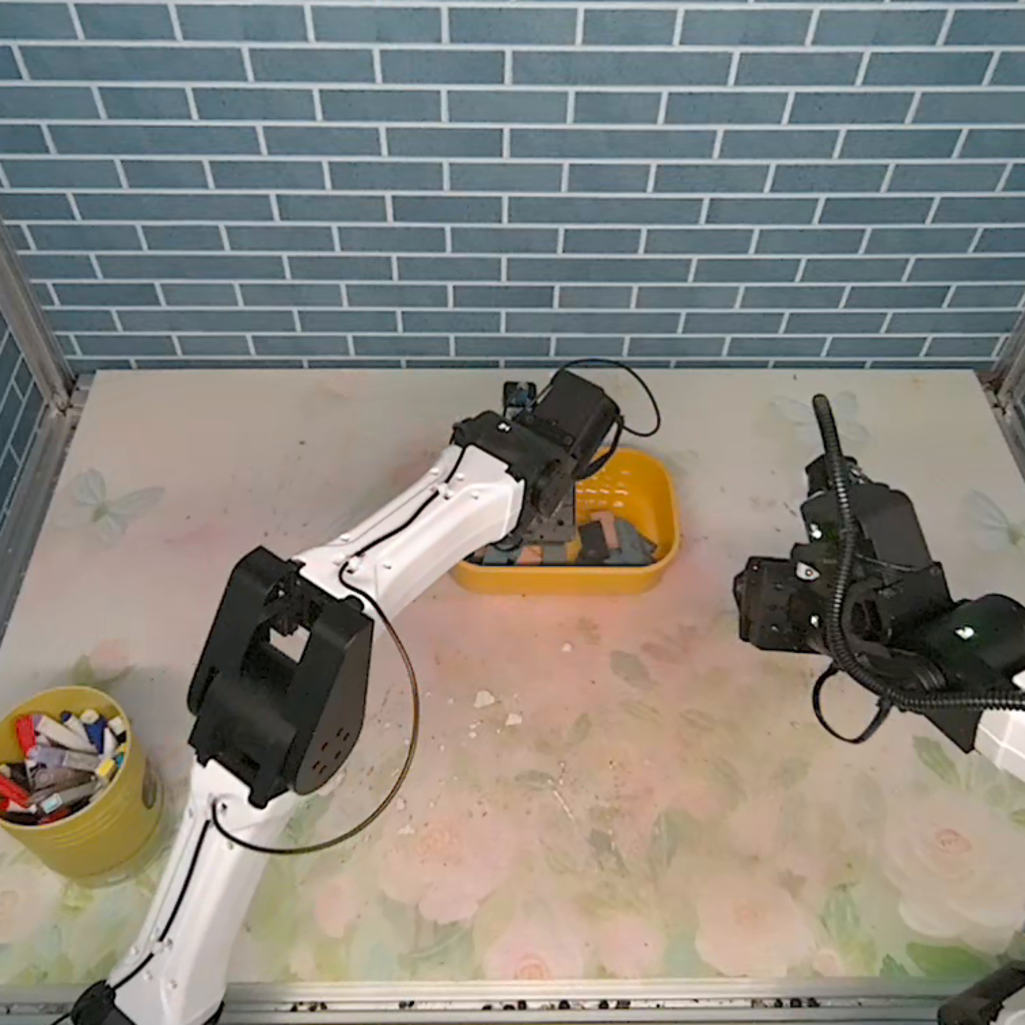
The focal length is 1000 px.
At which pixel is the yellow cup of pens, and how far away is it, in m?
(57, 769), 0.806 m
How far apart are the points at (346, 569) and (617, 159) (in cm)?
61.5
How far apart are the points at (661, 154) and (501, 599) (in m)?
0.487
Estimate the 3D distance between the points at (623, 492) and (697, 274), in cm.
26.6
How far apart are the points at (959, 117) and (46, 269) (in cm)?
99.5
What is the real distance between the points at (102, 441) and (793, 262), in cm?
82.9
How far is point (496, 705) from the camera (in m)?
0.960
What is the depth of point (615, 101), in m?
0.982
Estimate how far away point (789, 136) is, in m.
1.014
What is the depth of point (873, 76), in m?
0.962
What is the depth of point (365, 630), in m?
0.561
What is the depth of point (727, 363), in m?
1.249
